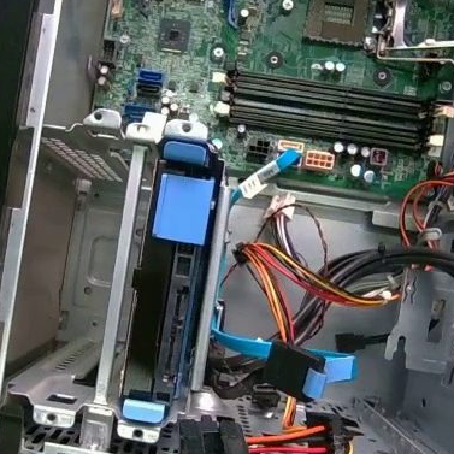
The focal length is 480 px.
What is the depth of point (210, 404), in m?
0.268
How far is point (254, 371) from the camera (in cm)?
27.9
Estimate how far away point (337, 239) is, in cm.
34.1
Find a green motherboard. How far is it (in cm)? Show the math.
Pixel: (187, 23)
Edges: (105, 38), (453, 83)
Size in the image = √((453 - 105)² + (83 - 38)²) = 351 px
True size ≈ 24.2 cm
Depth = focal length · true size / size in the image = 480 · 24.2 / 351 = 33.1 cm
